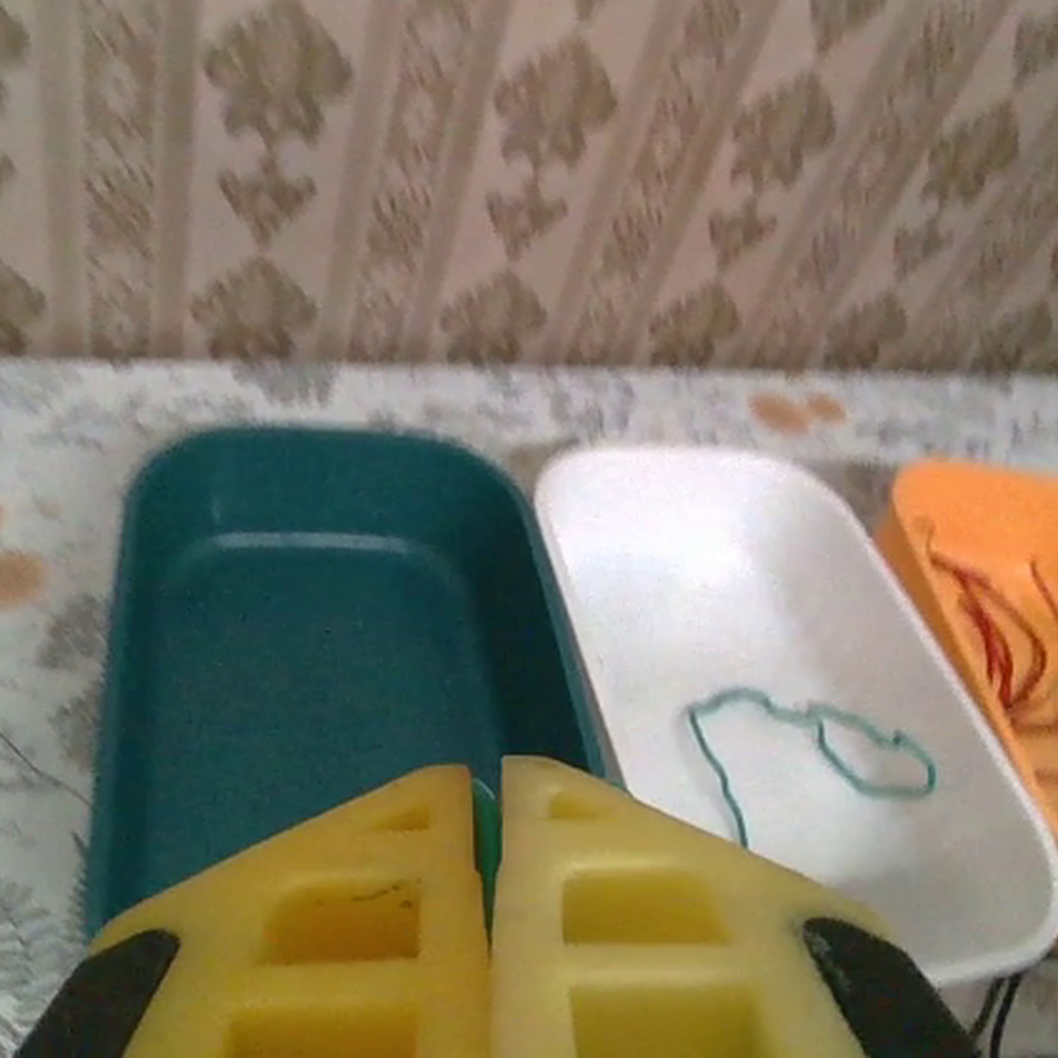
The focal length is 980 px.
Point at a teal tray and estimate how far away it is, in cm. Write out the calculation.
Pixel: (313, 686)
Endpoints: (102, 697), (546, 558)
Apparent size = √((546 − 102)² + (697 − 558)²) = 465 px
Real size ≈ 17.4 cm
Depth = focal length × real size ÷ apparent size = 980 × 17.4 ÷ 465 = 36.7 cm
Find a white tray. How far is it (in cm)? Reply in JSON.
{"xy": [639, 534], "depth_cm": 49.2}
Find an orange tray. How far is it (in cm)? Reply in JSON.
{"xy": [964, 534], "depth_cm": 54.1}
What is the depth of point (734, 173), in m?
0.557
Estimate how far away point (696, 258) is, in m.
0.595
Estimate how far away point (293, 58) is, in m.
0.447
